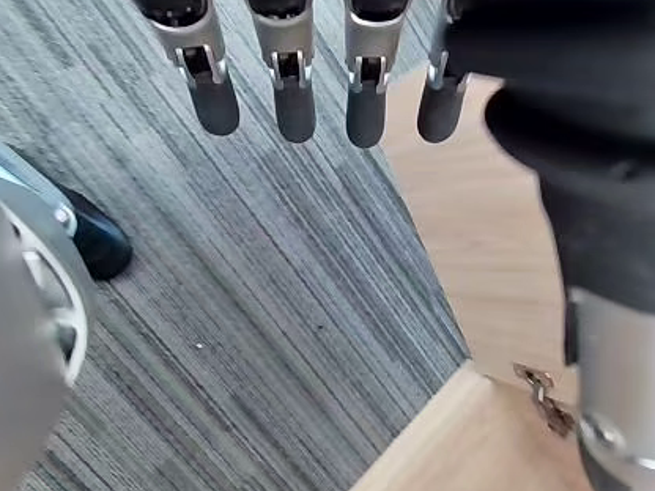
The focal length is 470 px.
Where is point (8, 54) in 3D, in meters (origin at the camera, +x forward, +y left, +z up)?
(0.533, 0.347, 0.209)

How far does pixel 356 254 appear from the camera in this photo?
685 millimetres

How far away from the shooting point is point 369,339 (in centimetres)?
69.2

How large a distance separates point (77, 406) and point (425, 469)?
0.434 metres

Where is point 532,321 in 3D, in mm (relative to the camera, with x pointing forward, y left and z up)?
(545, -237, -87)

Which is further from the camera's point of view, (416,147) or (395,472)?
(395,472)

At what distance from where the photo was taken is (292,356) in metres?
0.649

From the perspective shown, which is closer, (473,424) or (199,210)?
(199,210)

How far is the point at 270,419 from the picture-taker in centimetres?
63.7

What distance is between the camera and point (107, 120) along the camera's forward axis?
22.38 inches

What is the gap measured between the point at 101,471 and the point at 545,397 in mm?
527

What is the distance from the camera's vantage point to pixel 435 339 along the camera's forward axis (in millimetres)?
734

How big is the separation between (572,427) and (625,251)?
0.652 m

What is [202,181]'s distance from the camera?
0.607 m

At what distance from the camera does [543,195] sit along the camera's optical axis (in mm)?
53

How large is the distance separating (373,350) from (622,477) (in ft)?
2.112

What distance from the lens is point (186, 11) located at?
0.378 ft

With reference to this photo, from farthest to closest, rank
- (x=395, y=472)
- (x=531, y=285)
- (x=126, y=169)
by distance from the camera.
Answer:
1. (x=395, y=472)
2. (x=126, y=169)
3. (x=531, y=285)

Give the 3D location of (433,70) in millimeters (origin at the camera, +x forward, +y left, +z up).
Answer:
(124, -28, 47)

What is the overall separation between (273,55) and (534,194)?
372 millimetres

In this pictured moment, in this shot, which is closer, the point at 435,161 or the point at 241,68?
the point at 435,161

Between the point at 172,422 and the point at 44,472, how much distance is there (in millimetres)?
133

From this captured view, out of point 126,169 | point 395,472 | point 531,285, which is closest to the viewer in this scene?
point 531,285
